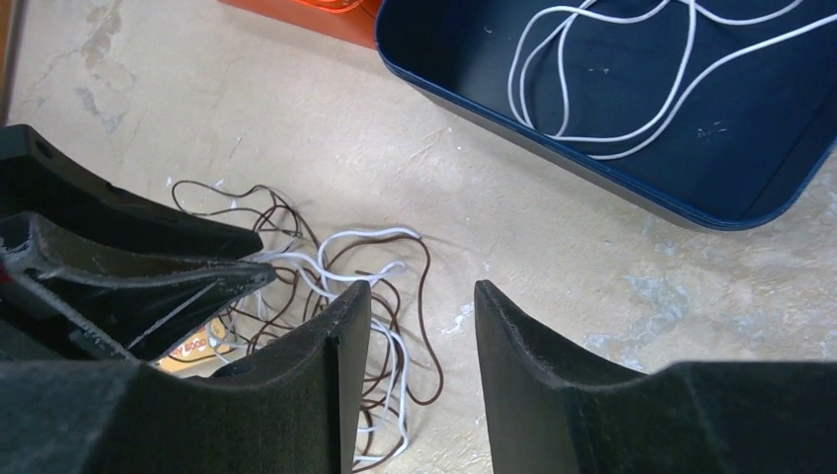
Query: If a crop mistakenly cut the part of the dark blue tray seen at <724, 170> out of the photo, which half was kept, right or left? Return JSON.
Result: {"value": "left"}
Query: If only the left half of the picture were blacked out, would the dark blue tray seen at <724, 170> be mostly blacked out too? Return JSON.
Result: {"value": "no"}
